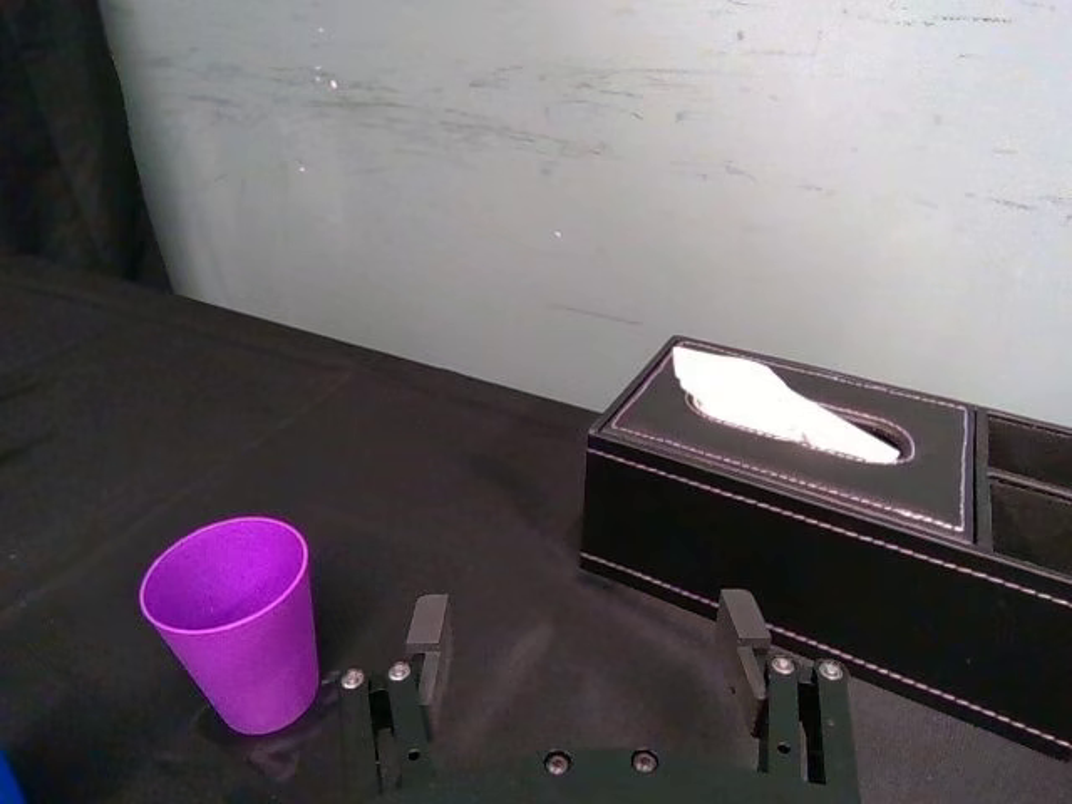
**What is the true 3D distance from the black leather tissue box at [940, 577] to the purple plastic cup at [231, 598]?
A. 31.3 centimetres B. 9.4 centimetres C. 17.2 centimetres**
A

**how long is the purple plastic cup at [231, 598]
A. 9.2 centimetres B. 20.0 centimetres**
A

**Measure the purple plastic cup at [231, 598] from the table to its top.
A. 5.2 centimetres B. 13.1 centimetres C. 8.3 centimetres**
C

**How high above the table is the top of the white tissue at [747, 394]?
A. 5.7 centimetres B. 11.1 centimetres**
B

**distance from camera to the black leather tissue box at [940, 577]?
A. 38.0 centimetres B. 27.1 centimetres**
B

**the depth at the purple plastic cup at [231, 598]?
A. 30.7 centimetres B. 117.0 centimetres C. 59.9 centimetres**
A

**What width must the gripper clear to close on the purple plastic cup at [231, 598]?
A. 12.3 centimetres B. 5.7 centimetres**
B

